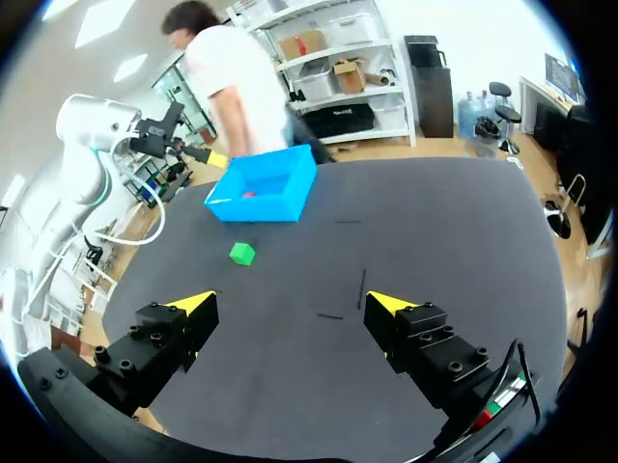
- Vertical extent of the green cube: 1in.
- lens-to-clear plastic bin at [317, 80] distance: 51in.
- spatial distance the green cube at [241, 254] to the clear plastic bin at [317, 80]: 60in.
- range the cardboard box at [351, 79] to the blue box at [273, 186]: 51in.
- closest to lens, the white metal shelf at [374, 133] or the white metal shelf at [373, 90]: The white metal shelf at [373, 90].
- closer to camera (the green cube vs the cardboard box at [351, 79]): The green cube.
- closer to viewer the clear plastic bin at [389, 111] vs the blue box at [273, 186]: The blue box.
